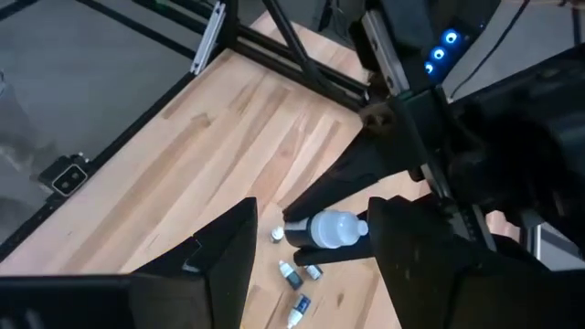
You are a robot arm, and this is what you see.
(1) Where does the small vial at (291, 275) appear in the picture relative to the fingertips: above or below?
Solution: below
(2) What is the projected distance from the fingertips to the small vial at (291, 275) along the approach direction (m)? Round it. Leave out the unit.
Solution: 0.26
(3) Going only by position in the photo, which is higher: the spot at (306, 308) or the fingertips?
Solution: the fingertips
